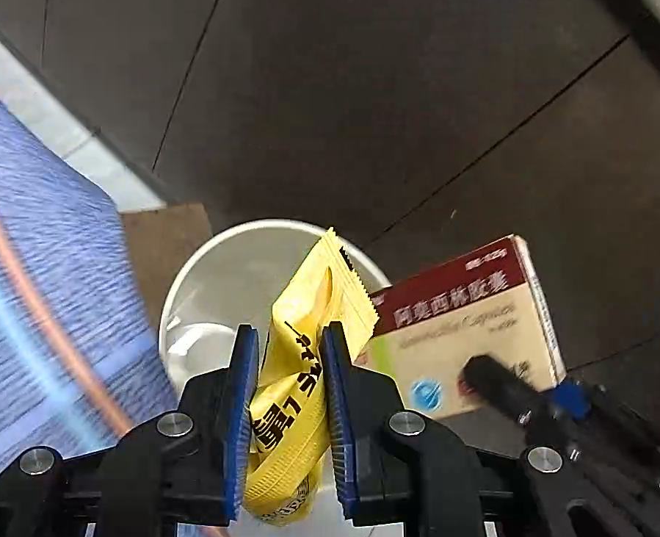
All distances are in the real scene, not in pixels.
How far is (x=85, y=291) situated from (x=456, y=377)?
171 millimetres

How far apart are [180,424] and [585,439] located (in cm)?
15.6

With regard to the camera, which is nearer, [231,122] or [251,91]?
[251,91]

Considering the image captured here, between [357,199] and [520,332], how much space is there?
0.381 meters

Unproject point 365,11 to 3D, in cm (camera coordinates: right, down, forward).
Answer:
(3.9, -24.5, 38.2)

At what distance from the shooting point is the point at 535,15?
0.311 metres

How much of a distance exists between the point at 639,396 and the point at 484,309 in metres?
0.535

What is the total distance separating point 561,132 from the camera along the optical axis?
372mm

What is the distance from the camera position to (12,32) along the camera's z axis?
2.186 feet

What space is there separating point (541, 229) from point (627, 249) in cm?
10.3

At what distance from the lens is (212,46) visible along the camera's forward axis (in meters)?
0.494

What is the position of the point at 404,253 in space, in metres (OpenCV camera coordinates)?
(0.096, -0.019, 0.580)

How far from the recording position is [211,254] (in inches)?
11.99

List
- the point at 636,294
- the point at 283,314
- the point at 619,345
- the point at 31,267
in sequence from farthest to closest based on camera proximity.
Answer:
the point at 619,345 → the point at 636,294 → the point at 31,267 → the point at 283,314

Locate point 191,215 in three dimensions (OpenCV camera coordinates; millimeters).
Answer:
(-179, -67, 561)

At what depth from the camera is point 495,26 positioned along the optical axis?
1.104 feet

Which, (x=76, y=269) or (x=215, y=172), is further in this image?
(x=215, y=172)

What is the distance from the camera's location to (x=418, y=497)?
6.6cm

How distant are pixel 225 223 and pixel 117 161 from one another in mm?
272

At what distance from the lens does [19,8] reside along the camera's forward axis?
0.606 metres

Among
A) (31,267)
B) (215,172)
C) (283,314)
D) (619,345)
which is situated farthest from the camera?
(215,172)

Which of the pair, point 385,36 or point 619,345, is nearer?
point 385,36

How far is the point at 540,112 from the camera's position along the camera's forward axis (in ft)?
1.213
